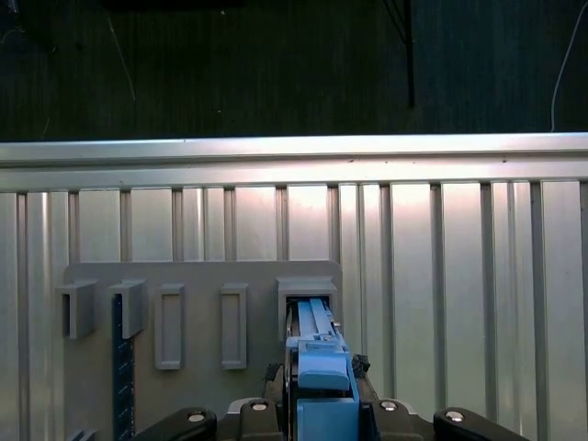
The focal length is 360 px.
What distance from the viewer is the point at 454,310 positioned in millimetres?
280

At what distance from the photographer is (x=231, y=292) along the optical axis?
0.26 meters

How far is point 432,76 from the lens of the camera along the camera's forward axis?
1.11m

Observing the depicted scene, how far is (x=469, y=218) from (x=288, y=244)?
0.469ft

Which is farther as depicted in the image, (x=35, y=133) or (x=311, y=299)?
(x=35, y=133)

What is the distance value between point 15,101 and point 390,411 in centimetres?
138.6

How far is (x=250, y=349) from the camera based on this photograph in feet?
0.87

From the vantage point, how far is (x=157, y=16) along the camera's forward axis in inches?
43.13

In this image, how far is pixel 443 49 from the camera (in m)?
1.12

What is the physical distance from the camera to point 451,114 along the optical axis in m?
1.12

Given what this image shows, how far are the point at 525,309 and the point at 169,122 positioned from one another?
1057mm

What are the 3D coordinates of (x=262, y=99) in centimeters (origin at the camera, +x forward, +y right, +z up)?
(110.0, -9.7, 37.9)

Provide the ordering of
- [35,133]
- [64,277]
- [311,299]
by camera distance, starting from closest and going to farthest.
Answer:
[311,299] → [64,277] → [35,133]

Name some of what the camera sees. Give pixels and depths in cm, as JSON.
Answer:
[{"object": "blue rail", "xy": [316, 363], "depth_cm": 12.2}]

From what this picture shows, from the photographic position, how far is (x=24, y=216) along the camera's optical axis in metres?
0.27

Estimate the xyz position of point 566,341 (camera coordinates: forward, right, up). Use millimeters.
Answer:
(281, 213, -91)

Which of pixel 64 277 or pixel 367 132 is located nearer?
pixel 64 277

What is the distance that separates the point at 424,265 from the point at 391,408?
0.19 metres
